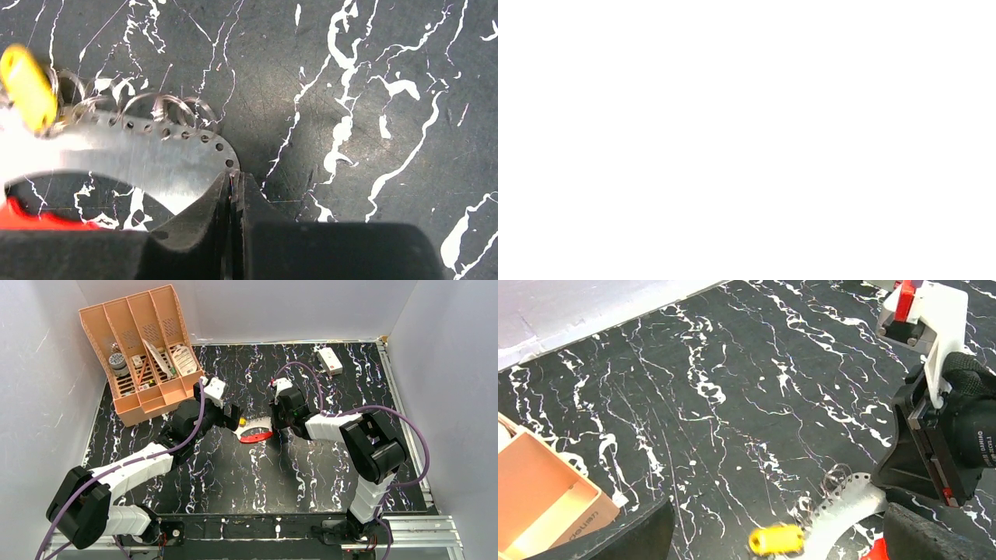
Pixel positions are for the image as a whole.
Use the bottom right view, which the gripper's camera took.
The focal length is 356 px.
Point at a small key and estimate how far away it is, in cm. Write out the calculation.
Position in the image: (776, 539)
Endpoints: (748, 542), (803, 537)
Span in pixels = √((803 − 748)² + (542 − 537)²) = 55 px
Real span ≈ 5.0 cm
Depth = focal length × real span ÷ span in pixels = 356 × 5.0 ÷ 55 = 32.4 cm
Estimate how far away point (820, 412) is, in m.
0.402
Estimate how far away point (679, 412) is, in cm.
40.5
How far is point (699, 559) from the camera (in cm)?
32.0
